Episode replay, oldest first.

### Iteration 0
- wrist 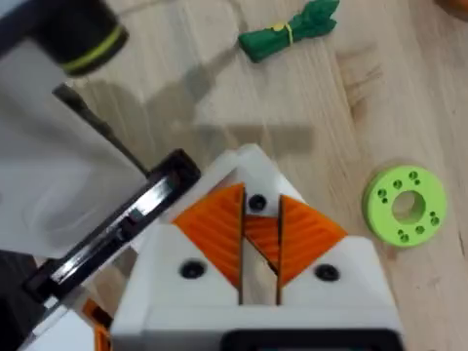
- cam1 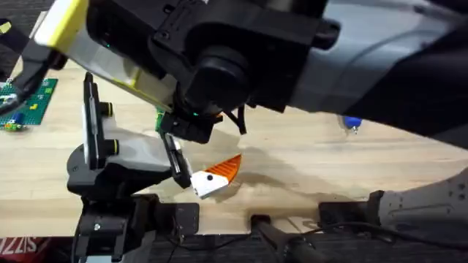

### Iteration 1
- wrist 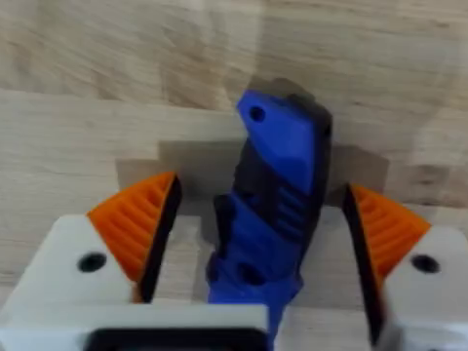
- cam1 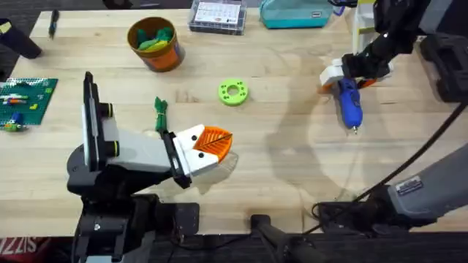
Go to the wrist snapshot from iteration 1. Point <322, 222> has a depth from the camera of 21.1 centimetres.
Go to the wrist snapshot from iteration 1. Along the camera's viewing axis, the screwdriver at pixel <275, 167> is 18.0 centimetres out.
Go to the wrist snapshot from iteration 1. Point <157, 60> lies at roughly 17.5 centimetres from the camera.
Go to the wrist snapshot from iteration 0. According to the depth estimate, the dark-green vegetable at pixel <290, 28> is 34.6 centimetres from the camera.
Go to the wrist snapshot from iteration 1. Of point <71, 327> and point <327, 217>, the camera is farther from point <327, 217>.
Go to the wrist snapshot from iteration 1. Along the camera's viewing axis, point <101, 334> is 10.7 centimetres out.
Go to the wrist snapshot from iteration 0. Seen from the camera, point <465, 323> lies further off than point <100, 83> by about 5.7 centimetres.
